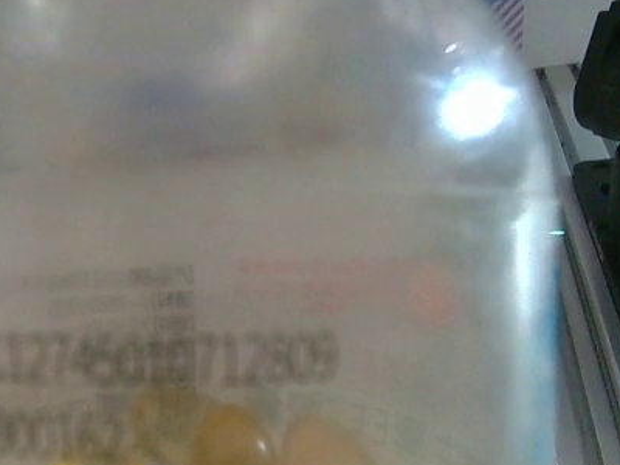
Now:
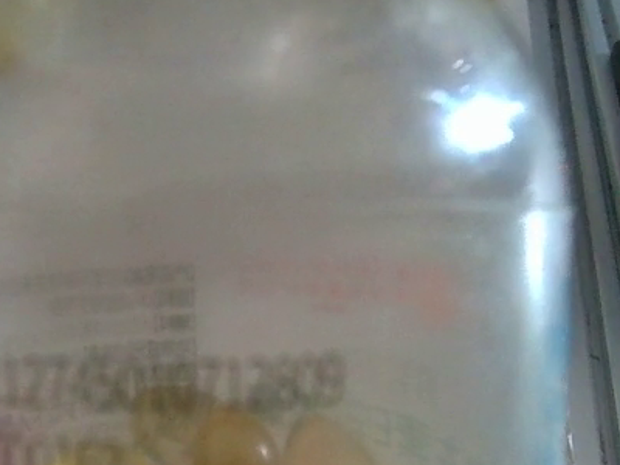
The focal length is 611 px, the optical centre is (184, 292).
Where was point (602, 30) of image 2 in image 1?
[562, 153]
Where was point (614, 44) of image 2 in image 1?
[574, 166]
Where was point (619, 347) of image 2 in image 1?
[612, 459]
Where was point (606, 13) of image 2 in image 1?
[564, 137]
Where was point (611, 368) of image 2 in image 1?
out of view
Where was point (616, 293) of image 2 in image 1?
[603, 404]
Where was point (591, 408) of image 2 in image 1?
out of view
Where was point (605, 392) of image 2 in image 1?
out of view
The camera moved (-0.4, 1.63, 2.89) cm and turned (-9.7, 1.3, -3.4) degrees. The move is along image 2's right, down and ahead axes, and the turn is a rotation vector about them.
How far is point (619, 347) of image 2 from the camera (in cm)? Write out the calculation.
Match in image 1: (612, 459)
Lens distortion: too large to triangulate
Depth ≈ 28.1 cm
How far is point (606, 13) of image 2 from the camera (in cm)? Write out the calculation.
Match in image 1: (564, 137)
Lens distortion: too large to triangulate
Depth ≈ 47.8 cm
